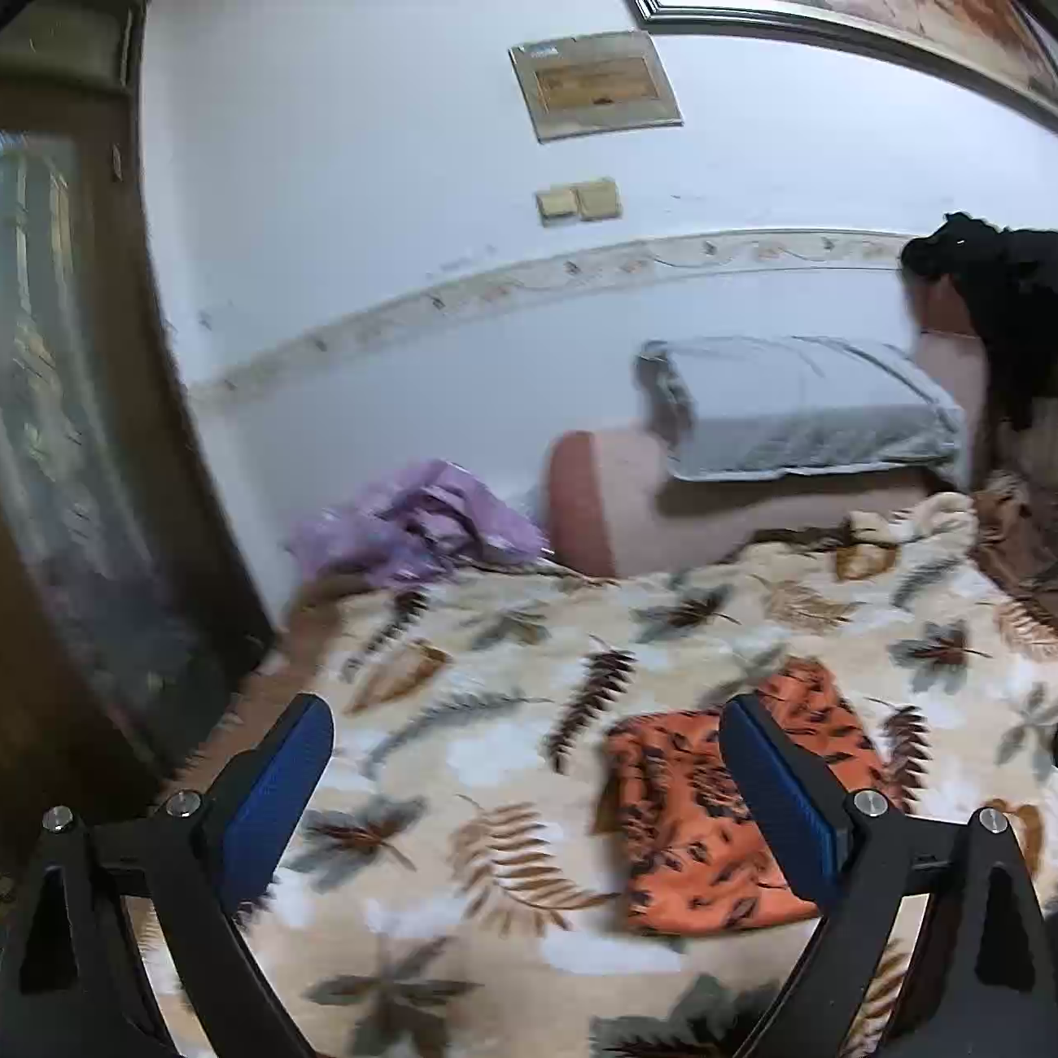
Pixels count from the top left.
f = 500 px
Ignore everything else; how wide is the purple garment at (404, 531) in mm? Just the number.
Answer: 201
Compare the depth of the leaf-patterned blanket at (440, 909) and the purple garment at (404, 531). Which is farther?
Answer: purple garment
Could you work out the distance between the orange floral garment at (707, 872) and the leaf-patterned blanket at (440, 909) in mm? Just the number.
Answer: 231
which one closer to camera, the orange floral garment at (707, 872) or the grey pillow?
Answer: orange floral garment
